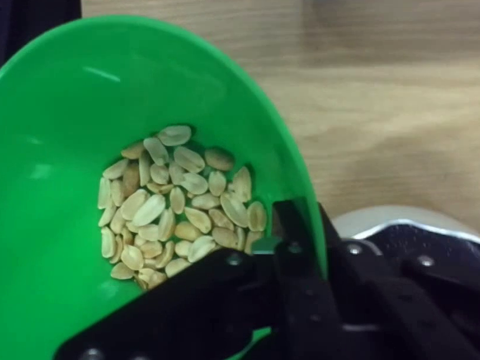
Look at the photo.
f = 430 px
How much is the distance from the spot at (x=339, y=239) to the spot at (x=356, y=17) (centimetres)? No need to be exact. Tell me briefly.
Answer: The distance of the spot at (x=339, y=239) from the spot at (x=356, y=17) is about 22 cm.
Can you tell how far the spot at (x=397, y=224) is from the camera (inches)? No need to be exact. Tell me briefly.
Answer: From the viewpoint of this photo, the spot at (x=397, y=224) is 9 in away.
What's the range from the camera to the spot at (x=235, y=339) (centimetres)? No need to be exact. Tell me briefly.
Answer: Seen from the camera, the spot at (x=235, y=339) lies at a depth of 12 cm.
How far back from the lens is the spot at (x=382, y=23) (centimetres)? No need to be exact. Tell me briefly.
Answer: From the viewpoint of this photo, the spot at (x=382, y=23) is 30 cm away.
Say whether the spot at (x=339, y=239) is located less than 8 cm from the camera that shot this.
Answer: no
